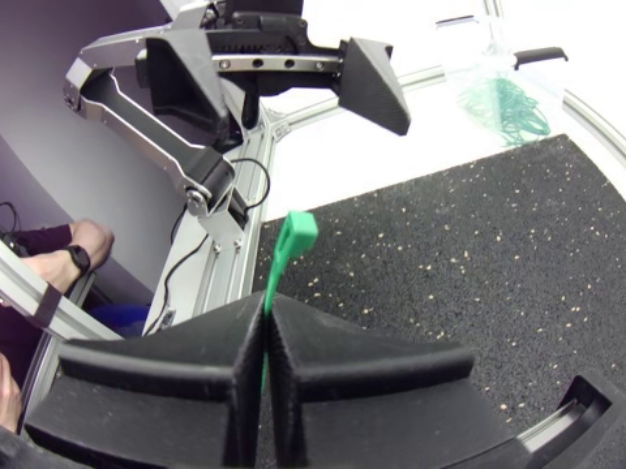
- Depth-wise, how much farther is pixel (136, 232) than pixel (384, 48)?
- 130.1 cm
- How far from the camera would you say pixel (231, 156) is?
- 73.3 cm
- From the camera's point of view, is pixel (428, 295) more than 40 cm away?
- no
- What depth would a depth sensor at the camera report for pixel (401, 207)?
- 41.5 cm
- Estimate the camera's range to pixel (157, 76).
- 12.3 cm
